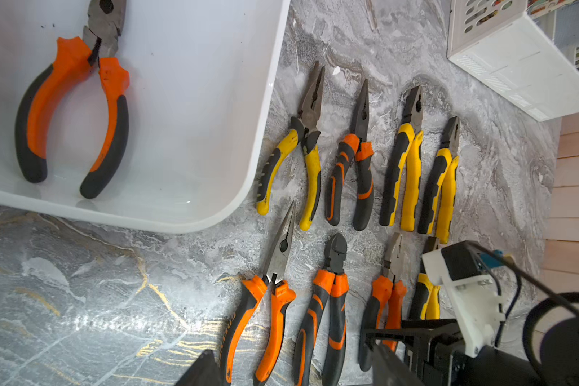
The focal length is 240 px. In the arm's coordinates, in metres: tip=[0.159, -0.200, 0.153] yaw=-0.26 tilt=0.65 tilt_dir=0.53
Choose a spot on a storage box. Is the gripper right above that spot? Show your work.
Storage box: at (218, 109)
Spot straight below the gripper: (222, 275)
Offset right in the picture ≈ -0.004 m
Offset up in the picture ≈ 0.138 m
Picture right, in the arm's axes = (cos(yaw), sin(yaw)) = (cos(-0.26), sin(-0.26)) = (0.966, -0.257)
Picture up, in the arm's axes = (-sin(yaw), cos(yaw)) = (0.257, 0.966)
Move = offset right × picture right + offset up × picture up = -0.004 × (0.966, -0.257) + 0.138 × (0.257, 0.966) = (0.032, 0.134) m
Goal = tip + move = (0.159, -0.200) + (0.032, 0.134) = (0.191, -0.066) m
Distance to move = √(0.032² + 0.134²) = 0.138 m
Lined up (within 0.02 m)? 0.138 ≥ 0.02, so no
